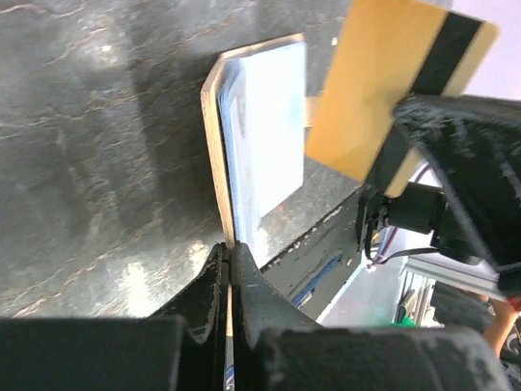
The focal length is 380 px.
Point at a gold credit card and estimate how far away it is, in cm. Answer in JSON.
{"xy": [404, 46], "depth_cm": 15.0}
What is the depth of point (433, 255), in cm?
76.3
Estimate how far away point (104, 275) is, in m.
0.157
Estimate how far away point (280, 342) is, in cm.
3.3
